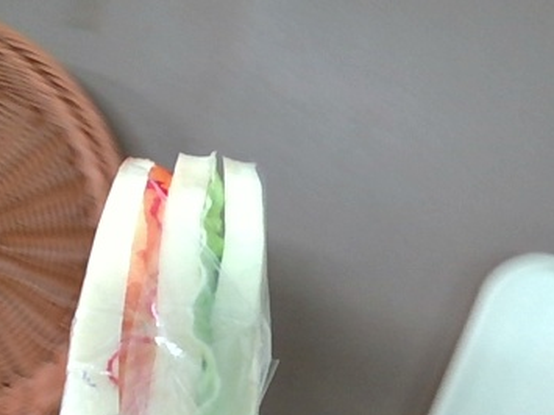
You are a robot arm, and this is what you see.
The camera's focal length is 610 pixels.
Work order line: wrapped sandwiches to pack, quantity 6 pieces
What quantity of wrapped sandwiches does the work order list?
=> 6 pieces
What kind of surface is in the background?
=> It is a plain, smooth grey surface.
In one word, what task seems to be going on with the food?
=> Packing
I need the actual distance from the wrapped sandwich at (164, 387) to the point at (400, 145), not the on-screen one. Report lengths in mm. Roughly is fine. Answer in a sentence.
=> The distance is about 298 mm.
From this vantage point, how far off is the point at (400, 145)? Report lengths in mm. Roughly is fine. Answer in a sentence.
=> The point at (400, 145) sits about 393 mm away.
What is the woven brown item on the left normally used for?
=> It is normally used for holding or carrying things such as food.
